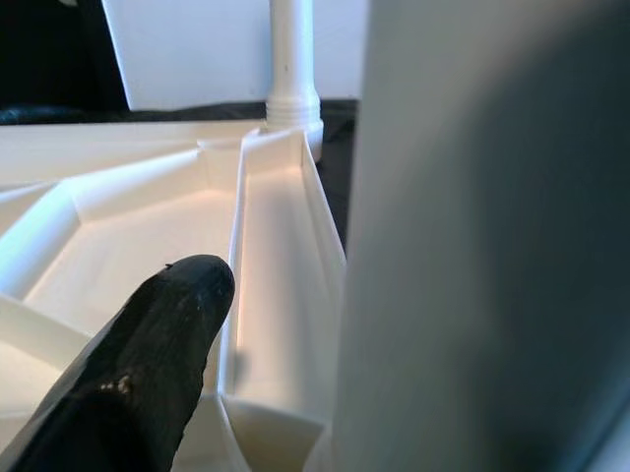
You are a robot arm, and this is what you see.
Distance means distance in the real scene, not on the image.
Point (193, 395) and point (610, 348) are 10.0 centimetres apart.
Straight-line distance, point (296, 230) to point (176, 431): 16.9 centimetres.
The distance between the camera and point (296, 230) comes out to 24.1 centimetres.
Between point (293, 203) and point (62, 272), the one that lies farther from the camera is point (293, 203).
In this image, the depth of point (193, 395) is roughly 8.4 centimetres.
